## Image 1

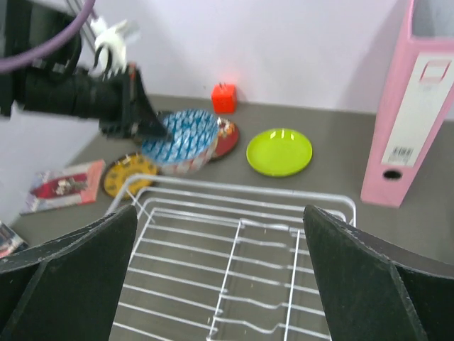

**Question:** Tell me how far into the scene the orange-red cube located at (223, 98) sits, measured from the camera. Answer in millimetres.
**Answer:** 771 millimetres, roughly.

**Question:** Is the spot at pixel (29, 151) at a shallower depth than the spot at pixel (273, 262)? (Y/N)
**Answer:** N.

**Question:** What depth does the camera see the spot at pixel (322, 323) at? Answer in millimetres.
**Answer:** Somewhere near 416 millimetres.

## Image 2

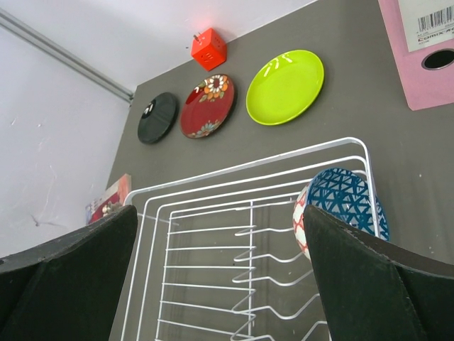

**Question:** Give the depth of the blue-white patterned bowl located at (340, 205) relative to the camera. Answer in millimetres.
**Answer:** It's 313 millimetres away.

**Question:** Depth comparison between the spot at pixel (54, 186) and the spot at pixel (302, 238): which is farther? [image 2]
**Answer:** The spot at pixel (54, 186) is further.

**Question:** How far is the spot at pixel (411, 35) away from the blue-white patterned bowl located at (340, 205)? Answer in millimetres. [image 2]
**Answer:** 179 millimetres

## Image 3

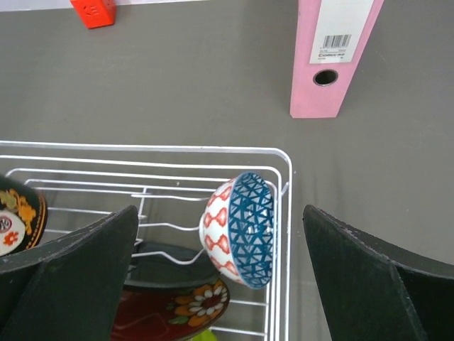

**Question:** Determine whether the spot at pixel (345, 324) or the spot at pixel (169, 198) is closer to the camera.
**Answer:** The spot at pixel (345, 324), by the look of it.

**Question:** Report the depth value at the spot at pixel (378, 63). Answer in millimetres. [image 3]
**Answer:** Its depth is about 450 millimetres.

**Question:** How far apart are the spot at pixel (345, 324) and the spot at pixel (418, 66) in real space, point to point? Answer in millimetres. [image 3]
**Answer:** approx 484 millimetres

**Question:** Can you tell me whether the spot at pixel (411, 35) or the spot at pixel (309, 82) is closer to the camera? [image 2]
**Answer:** I'd say the spot at pixel (411, 35).

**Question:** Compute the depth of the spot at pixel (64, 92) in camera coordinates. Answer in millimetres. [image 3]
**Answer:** The camera is 507 millimetres from the spot at pixel (64, 92).

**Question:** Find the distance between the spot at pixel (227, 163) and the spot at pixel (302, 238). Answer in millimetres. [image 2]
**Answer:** About 280 millimetres apart.

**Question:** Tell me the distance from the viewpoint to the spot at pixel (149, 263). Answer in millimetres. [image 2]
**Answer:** About 567 millimetres.

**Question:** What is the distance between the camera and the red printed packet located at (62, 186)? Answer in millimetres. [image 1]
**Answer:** Close to 710 millimetres.

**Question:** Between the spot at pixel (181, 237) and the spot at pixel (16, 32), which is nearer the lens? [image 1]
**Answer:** The spot at pixel (16, 32) is nearer the lens.

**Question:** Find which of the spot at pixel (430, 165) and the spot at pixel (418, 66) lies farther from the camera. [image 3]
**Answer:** The spot at pixel (418, 66) is deeper.

